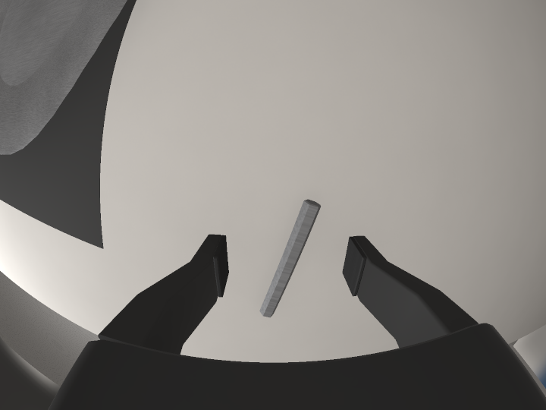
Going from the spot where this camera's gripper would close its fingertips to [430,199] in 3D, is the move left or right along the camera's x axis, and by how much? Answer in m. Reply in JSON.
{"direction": "right", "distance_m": 0.088}

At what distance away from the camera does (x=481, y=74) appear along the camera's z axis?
9.0 cm

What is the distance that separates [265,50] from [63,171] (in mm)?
144

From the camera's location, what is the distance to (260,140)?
0.106 m

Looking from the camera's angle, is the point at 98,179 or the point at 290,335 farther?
the point at 290,335

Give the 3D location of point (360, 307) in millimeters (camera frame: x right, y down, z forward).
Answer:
(61, 71, 142)

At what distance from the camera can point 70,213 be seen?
0.116 m

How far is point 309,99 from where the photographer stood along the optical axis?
10.0 centimetres

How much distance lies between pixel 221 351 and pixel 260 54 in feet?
0.659

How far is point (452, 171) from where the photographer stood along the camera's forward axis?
0.112 metres

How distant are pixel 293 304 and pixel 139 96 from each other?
151mm

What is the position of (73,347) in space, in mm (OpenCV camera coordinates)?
(-1844, 1312, 1265)

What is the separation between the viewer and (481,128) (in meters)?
0.102

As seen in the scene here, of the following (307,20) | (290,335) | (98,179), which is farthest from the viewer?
(290,335)

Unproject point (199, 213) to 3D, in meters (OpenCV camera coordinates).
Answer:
(-0.039, 0.005, 0.117)

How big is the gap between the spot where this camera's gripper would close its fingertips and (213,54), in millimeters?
105

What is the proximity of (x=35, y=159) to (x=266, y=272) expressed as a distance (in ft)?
0.611

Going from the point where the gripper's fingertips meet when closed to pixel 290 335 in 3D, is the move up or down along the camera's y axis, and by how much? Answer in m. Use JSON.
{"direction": "down", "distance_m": 0.069}

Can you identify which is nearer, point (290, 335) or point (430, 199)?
point (430, 199)

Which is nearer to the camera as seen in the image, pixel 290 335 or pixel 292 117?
pixel 292 117

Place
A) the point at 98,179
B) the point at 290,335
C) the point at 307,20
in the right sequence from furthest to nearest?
1. the point at 290,335
2. the point at 98,179
3. the point at 307,20

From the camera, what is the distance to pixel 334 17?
0.281 ft

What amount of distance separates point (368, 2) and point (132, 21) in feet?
0.418

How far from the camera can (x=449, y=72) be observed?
0.302ft

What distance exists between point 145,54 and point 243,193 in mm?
92

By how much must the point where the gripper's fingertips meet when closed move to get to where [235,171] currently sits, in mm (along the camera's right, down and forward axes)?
(-26, -42, -1)

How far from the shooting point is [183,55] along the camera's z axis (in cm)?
9.1
